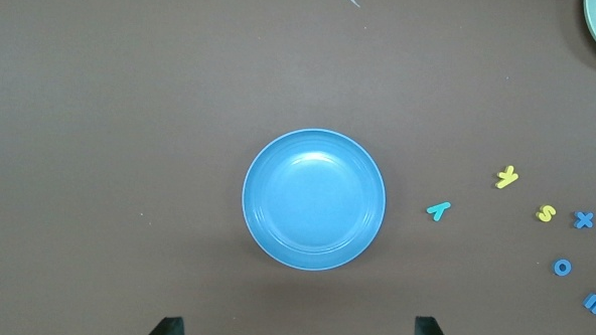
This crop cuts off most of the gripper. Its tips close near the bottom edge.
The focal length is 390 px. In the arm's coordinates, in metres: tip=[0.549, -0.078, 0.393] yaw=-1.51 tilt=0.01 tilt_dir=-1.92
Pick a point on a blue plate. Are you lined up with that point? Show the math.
Blue plate: at (314, 187)
Spot straight below the gripper: (316, 196)
Offset right in the image: about -0.002 m
Offset up in the image: about 0.012 m
Image right, in the arm's axes = (cos(yaw), sin(yaw)) = (cos(-1.51), sin(-1.51)) = (0.061, -0.998)
Image up, in the arm's axes = (-sin(yaw), cos(yaw)) = (0.998, 0.061)
Move = offset right * image right + offset up * image up = -0.002 * (0.061, -0.998) + 0.012 * (0.998, 0.061) = (0.012, 0.003) m
Goal = tip + move = (0.549, -0.078) + (0.012, 0.003) = (0.561, -0.075) m
Length of the move = sqrt(0.012^2 + 0.003^2) = 0.012 m
Lined up (within 0.02 m)? 0.012 < 0.02, so yes
